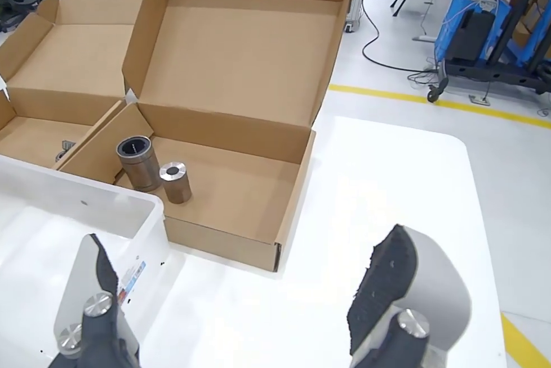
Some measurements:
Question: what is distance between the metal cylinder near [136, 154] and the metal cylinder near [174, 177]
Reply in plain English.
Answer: Roughly 62 mm.

